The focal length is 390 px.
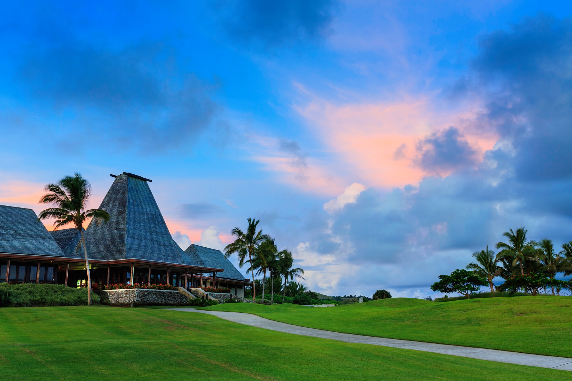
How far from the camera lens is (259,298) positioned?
233 ft

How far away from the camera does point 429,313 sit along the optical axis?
77.3 feet

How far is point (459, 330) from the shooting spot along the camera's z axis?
63.4 feet

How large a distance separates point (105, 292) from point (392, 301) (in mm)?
28174

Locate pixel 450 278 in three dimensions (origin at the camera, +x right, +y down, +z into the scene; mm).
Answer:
(14545, 7734, 34406)

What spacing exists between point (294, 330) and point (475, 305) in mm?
11683

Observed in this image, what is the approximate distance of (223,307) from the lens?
33.0 meters

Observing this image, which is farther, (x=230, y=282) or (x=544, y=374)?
(x=230, y=282)

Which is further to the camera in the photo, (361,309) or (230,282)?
(230,282)

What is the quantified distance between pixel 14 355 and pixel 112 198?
131 feet

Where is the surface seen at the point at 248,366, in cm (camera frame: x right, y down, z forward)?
(-92, 427, 945)

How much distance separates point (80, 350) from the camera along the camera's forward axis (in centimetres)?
1016

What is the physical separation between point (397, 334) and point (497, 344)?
4631mm

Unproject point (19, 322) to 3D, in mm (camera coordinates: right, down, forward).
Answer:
(-12583, 6262, 18453)

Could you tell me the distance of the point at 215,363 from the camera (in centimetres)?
959

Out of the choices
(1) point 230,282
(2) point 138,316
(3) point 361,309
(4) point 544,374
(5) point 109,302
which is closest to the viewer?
(4) point 544,374

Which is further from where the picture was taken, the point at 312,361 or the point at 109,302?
the point at 109,302

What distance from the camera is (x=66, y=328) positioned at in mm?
16797

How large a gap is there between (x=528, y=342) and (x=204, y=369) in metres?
13.3

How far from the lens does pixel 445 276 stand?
34906 millimetres

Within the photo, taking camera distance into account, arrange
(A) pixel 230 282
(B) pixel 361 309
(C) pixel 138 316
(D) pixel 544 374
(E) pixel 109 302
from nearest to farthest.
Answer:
(D) pixel 544 374 < (C) pixel 138 316 < (B) pixel 361 309 < (E) pixel 109 302 < (A) pixel 230 282

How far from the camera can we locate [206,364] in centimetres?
940

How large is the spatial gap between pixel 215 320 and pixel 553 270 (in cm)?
4801
